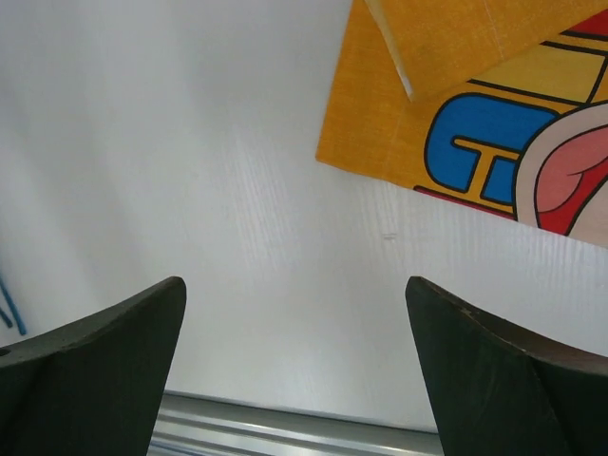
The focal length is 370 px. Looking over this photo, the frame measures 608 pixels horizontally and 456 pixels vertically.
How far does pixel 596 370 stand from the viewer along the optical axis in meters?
0.06

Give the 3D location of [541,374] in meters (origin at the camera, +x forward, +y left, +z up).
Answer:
(0.067, -0.043, -0.026)

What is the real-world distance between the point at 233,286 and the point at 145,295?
20.7cm

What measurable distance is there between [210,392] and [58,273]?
209mm

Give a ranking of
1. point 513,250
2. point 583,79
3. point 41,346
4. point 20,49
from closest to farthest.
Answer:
point 41,346, point 583,79, point 513,250, point 20,49

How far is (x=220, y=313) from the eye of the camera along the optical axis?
1.112 ft

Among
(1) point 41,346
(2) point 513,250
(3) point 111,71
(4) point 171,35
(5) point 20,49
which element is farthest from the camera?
(5) point 20,49

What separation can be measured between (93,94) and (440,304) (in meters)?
0.31

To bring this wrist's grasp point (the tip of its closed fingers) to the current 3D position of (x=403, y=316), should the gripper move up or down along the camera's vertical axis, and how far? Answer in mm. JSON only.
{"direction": "down", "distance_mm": 44}

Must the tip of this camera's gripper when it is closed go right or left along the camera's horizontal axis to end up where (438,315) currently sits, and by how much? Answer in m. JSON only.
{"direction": "right", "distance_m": 0.046}

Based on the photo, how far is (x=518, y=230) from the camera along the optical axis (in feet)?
0.75

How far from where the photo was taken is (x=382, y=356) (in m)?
0.30

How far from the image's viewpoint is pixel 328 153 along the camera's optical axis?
25.2cm

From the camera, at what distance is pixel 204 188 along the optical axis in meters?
0.29

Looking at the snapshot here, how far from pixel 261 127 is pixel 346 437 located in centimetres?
28.8

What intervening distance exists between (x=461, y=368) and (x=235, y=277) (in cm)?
24.0

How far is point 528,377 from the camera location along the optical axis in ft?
0.23

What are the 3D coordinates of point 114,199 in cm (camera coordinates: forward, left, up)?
(32.9, 16.8, 2.9)

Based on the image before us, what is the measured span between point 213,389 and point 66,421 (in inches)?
13.24

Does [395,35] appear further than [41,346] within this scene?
Yes

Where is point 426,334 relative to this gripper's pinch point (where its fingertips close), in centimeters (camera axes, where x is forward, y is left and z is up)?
(-2.1, -4.6, -1.6)

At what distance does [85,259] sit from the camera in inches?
14.81

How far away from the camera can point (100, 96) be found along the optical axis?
29.8 cm

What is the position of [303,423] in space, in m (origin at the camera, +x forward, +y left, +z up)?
(0.359, 0.000, -0.186)

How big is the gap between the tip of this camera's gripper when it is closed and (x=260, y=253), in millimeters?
154

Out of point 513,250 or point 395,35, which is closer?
point 395,35

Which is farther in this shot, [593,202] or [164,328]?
[593,202]
